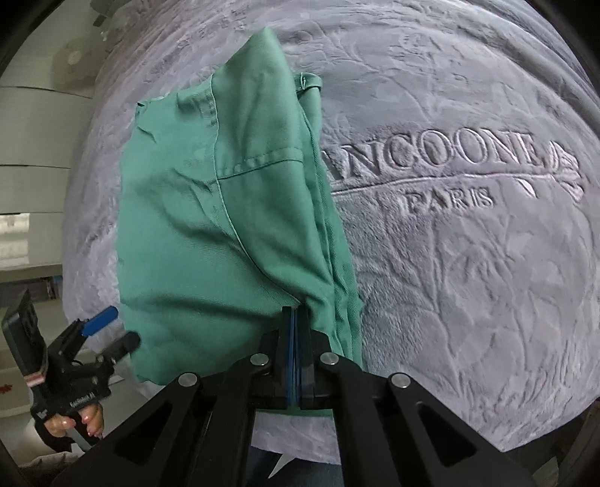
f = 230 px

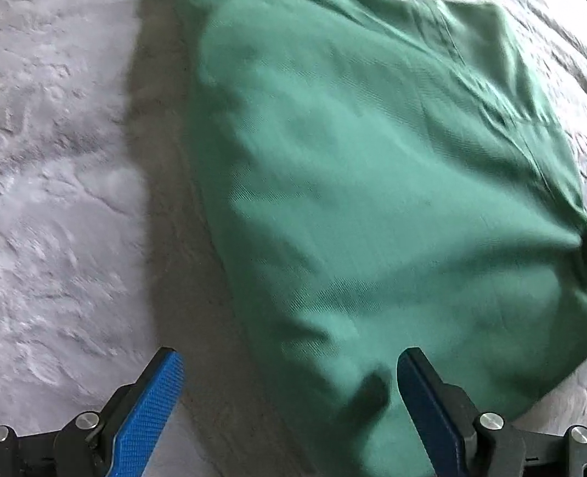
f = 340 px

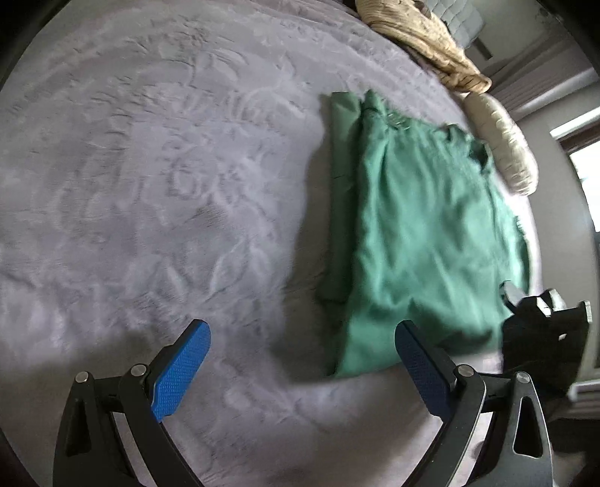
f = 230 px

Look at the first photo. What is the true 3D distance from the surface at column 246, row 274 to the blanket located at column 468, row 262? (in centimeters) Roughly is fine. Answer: 14cm
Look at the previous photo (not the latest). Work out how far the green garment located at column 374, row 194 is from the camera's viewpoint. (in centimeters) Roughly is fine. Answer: 14cm
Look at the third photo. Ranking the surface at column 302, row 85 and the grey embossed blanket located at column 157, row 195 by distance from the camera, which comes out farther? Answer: the surface at column 302, row 85
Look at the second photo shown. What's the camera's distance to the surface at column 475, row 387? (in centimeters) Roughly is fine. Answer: 13cm
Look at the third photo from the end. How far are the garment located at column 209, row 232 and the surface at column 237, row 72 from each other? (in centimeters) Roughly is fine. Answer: 12cm
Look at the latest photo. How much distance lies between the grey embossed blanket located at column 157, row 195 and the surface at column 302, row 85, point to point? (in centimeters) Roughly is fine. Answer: 19cm
